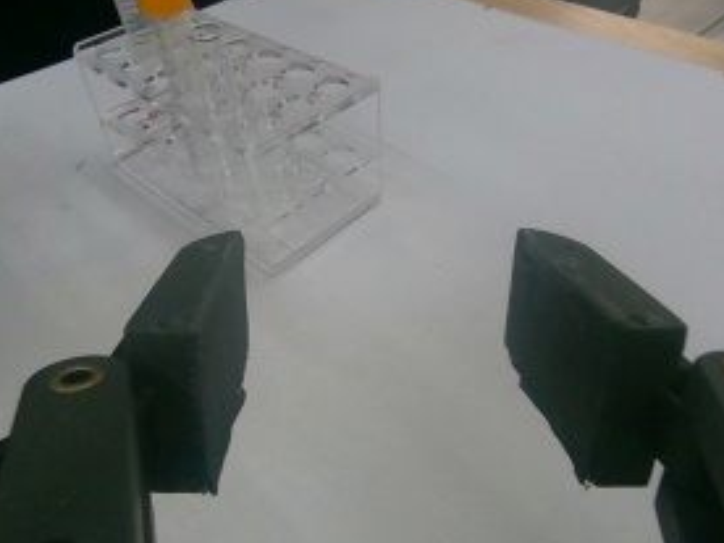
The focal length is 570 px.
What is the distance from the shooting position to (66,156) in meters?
0.360

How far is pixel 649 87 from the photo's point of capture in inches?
15.72

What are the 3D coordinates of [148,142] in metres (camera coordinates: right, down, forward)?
(-0.137, -0.082, 0.359)

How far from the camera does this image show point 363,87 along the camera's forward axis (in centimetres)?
26.5

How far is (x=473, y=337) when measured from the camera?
0.825 ft

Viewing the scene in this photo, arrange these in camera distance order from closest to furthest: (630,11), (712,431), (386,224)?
(712,431) < (386,224) < (630,11)

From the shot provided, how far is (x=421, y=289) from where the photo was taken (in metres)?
0.272

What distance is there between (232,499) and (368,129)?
25.1 centimetres

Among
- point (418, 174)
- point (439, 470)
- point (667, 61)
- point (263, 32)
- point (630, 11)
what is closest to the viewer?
point (439, 470)

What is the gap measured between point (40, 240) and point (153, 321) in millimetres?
273

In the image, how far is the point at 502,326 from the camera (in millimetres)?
255

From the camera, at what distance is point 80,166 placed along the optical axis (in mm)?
352

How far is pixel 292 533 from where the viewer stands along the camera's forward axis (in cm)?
19.3

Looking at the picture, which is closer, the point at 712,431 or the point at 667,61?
the point at 712,431

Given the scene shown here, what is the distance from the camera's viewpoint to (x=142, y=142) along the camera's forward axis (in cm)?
36.0

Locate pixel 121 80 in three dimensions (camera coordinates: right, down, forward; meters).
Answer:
(-0.121, -0.097, 0.283)

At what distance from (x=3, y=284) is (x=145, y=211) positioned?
3.20 inches

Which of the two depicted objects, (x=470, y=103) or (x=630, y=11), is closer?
(x=470, y=103)

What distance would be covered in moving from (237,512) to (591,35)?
439 mm

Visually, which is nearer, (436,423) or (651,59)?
(436,423)

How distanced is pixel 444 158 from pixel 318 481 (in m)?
0.211

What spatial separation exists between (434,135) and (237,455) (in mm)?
236

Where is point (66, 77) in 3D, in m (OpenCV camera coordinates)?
(-0.231, -0.152, 0.438)
